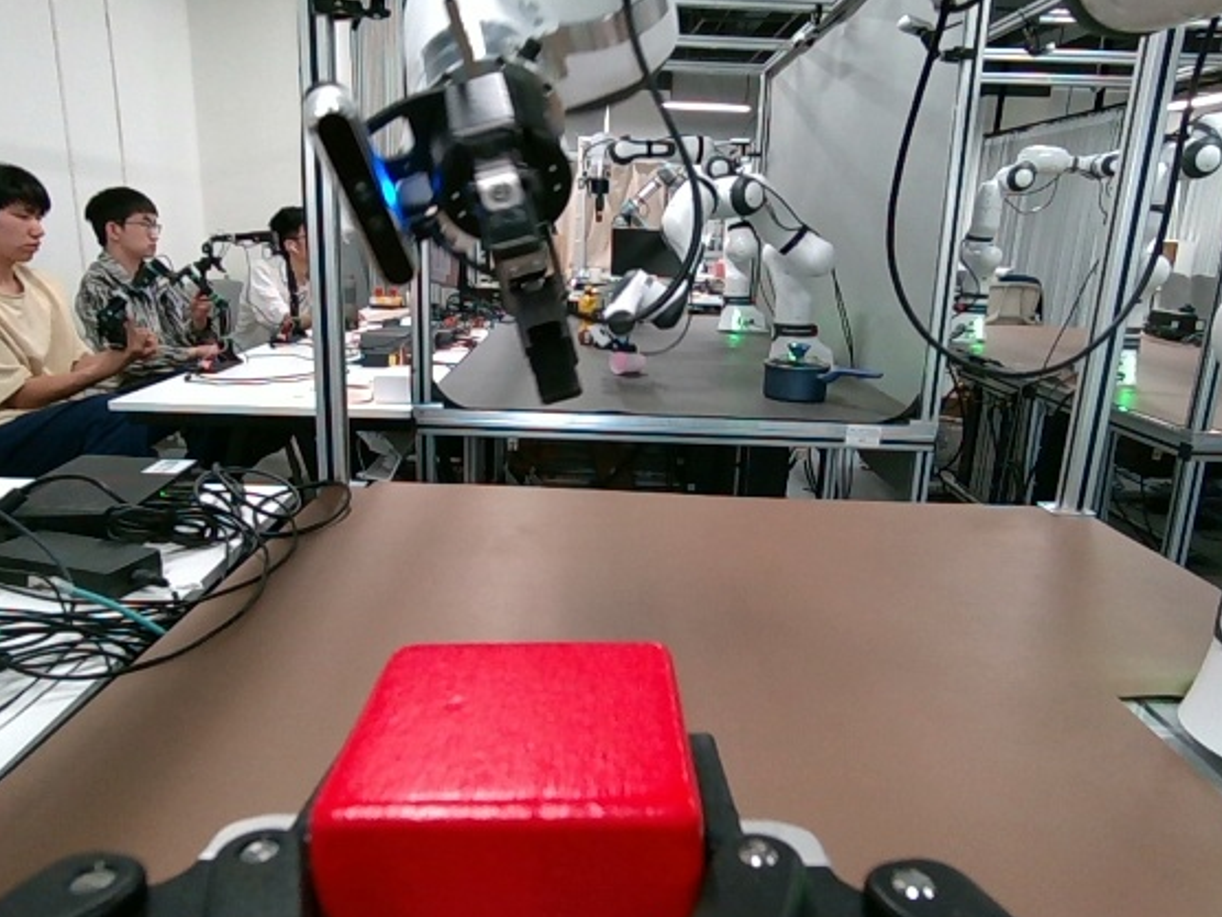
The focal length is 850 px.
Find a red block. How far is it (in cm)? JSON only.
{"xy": [506, 812], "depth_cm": 10.1}
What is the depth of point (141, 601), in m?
0.950
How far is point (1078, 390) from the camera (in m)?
1.295
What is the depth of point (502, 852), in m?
0.100
